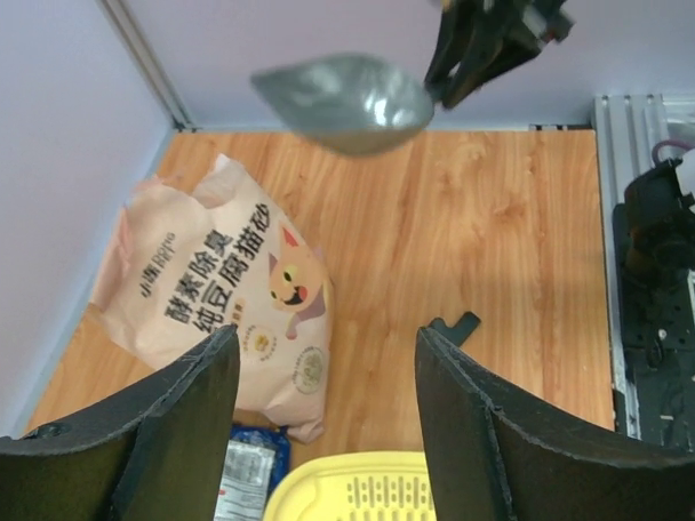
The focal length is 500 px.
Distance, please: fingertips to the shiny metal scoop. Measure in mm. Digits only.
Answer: 214
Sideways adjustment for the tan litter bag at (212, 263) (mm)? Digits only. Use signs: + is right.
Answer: -113
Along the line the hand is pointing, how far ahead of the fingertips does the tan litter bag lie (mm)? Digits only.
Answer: 230
